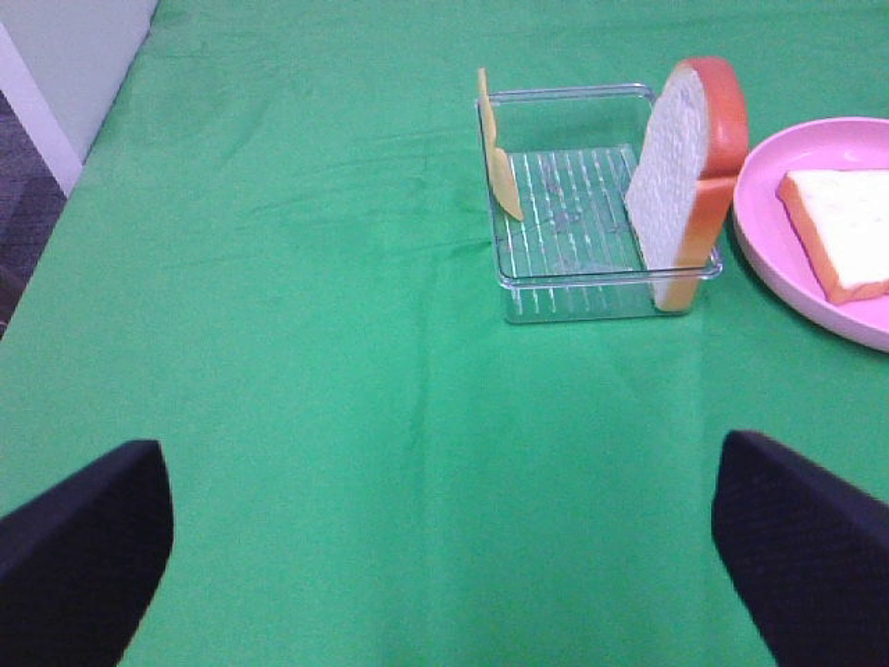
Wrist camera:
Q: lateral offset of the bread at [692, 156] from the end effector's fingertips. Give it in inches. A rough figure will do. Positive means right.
5

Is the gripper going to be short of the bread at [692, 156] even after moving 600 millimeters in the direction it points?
no

